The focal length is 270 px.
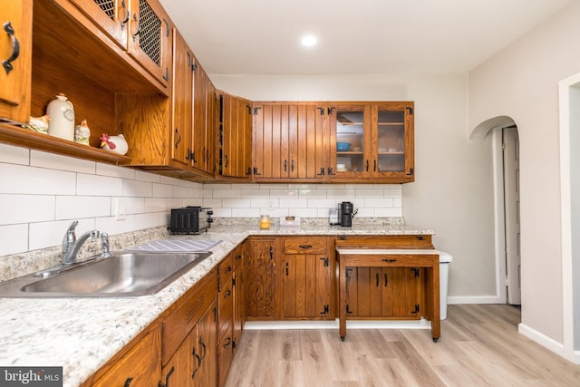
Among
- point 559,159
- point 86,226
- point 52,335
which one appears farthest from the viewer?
point 559,159

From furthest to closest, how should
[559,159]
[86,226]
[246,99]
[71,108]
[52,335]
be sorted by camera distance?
1. [246,99]
2. [559,159]
3. [86,226]
4. [71,108]
5. [52,335]

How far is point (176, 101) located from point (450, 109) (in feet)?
9.95

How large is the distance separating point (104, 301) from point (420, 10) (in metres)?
2.65

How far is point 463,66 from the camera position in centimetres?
298

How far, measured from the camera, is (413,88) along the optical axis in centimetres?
315

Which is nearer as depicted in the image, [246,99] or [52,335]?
[52,335]

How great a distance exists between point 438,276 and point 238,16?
8.93 ft

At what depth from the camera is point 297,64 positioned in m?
2.88

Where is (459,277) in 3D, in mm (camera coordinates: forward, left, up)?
(3080, -1970, -977)

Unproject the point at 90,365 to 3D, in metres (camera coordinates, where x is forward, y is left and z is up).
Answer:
(0.49, 0.37, -0.32)

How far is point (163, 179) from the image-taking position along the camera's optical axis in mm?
2191

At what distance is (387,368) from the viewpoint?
1.90m

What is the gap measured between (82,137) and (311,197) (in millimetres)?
2271

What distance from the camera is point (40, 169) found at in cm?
113

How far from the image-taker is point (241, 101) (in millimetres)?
2725

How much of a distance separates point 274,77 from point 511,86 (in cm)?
239

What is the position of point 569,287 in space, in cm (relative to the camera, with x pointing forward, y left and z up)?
(196, -206, -69)

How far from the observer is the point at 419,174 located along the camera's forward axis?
3.12 m

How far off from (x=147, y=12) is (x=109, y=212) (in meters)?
1.10

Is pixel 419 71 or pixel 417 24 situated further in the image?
pixel 419 71

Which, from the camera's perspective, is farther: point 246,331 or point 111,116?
point 246,331

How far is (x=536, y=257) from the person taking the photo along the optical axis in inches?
87.9
